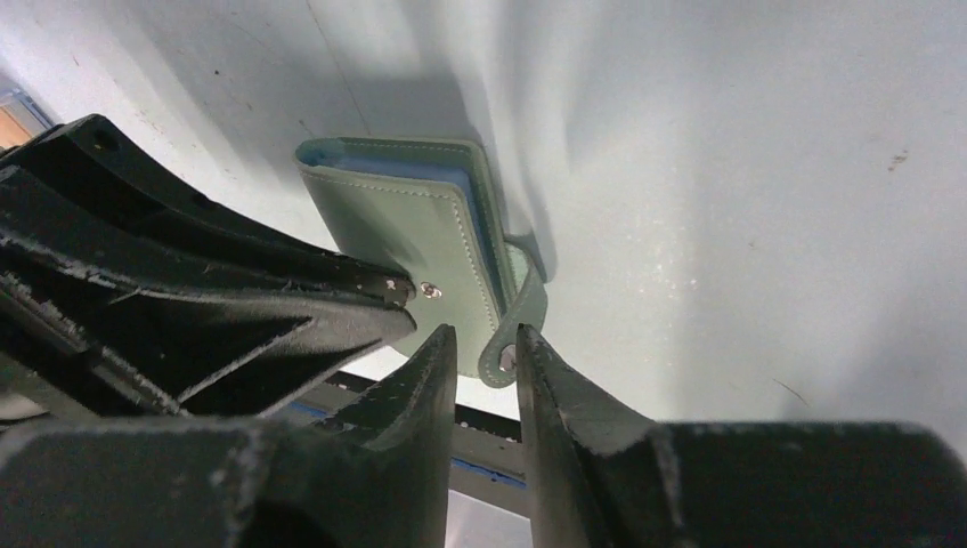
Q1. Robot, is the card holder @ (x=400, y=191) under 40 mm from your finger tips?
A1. no

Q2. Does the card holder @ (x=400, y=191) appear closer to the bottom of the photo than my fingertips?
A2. no

